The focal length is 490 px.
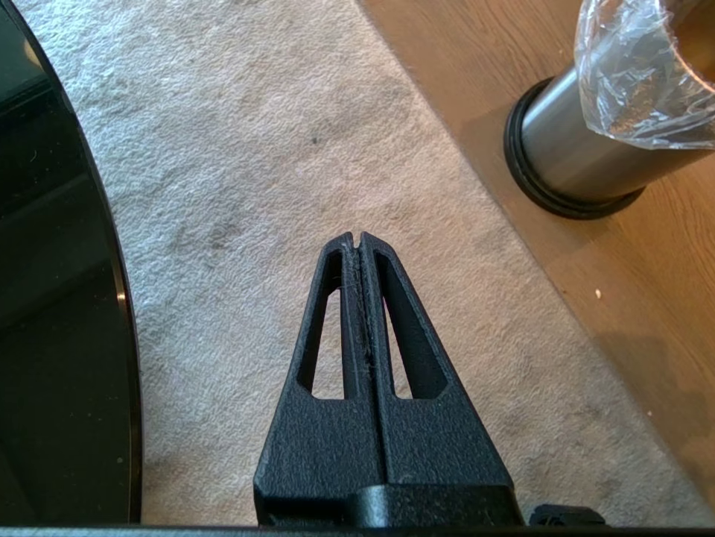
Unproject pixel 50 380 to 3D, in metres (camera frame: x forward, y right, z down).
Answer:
(0.227, -0.152, 0.055)

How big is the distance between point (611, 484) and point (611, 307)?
0.24 metres

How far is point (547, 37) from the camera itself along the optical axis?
32.13 inches

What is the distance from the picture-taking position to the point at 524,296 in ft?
2.37

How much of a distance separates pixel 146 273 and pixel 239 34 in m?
0.40

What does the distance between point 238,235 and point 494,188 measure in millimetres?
386

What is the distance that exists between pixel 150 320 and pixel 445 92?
0.56 m

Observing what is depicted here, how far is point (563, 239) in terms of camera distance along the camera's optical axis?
750 mm

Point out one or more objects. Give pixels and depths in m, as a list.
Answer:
- trash bin [575,156]: 0.659 m

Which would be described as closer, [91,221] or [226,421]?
[91,221]

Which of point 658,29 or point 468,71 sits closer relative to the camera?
point 658,29

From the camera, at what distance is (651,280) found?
755 millimetres

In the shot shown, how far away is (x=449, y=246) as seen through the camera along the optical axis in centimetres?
72.3

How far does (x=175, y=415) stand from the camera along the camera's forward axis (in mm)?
632

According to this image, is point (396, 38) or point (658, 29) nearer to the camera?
point (658, 29)

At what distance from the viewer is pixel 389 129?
747 mm

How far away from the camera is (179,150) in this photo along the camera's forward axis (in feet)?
2.30

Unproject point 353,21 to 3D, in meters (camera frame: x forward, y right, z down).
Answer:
(0.776, -0.008, -0.389)
